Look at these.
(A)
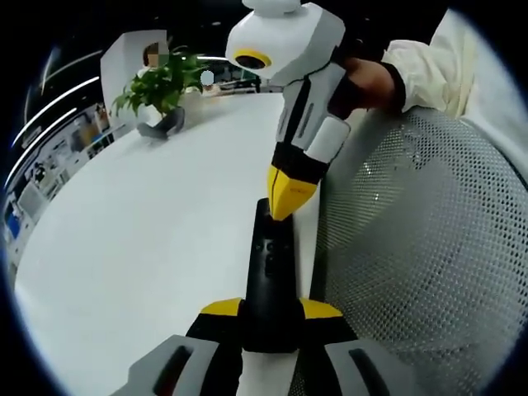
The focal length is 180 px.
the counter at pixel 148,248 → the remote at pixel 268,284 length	145 millimetres
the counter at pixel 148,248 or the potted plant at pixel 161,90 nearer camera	The counter
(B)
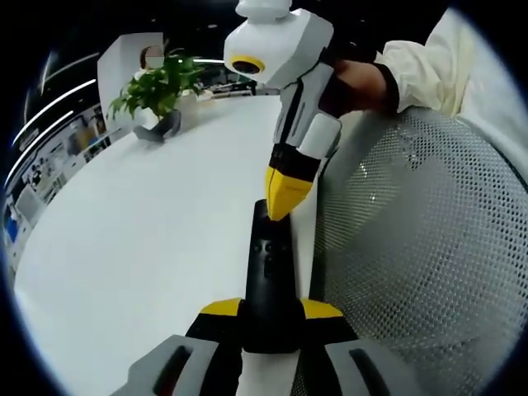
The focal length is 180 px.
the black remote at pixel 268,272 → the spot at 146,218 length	187 millimetres
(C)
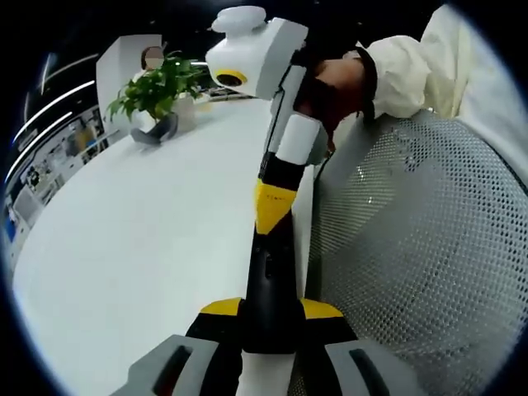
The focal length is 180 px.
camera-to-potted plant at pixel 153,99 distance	379 millimetres
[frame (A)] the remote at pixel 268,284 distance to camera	111 millimetres
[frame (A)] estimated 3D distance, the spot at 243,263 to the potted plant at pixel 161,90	603 millimetres
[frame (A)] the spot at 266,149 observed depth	314 millimetres
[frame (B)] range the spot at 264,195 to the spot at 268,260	106 millimetres
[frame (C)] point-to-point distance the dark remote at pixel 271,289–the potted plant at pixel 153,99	637 millimetres
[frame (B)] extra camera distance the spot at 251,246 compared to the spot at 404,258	60 millimetres
